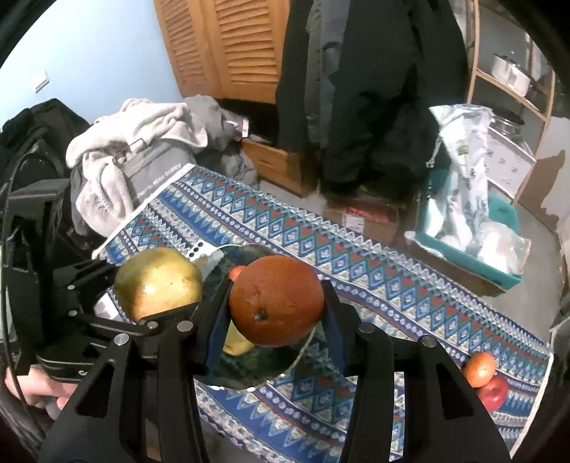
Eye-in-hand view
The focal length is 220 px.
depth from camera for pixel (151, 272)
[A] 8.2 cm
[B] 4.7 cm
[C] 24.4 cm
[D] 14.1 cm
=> D
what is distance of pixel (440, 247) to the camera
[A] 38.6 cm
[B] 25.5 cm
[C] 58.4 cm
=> A
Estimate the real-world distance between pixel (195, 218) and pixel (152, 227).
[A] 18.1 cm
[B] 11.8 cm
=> B
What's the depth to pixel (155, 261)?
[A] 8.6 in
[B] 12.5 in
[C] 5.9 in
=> C
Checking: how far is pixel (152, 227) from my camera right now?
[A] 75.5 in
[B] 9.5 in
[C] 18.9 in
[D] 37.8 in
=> C
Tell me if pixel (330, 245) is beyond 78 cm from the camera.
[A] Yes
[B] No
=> B
